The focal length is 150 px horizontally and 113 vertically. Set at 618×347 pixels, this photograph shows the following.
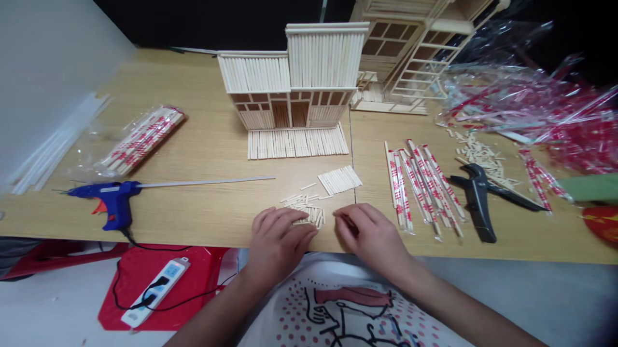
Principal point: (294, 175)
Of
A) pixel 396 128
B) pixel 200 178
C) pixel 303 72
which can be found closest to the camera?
pixel 303 72

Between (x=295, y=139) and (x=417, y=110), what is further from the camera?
(x=417, y=110)

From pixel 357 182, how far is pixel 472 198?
227 millimetres

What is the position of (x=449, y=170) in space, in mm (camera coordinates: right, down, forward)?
(331, -14, 327)

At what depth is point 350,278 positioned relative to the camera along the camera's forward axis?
255 millimetres

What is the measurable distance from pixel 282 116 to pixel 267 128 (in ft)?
0.200

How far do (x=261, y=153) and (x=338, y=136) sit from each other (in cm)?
17.7

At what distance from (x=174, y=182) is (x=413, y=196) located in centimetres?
47.0

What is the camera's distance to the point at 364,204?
0.243 m

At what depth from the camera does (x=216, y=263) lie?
51.2cm

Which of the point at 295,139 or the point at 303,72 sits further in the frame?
the point at 295,139

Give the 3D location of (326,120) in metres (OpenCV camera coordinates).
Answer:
(0.066, -0.153, 0.319)

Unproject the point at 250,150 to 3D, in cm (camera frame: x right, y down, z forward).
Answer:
(-9.5, -7.1, 32.1)

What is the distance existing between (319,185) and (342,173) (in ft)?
0.187

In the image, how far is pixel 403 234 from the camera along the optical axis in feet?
0.883

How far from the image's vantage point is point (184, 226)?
26.9 cm

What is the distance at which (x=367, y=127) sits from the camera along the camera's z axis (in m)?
0.362

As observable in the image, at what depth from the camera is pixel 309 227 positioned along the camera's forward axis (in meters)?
0.235

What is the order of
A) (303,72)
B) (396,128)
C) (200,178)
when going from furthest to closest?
(396,128), (200,178), (303,72)

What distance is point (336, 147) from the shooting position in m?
0.329

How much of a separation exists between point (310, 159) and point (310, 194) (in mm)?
97

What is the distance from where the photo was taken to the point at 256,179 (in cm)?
30.5
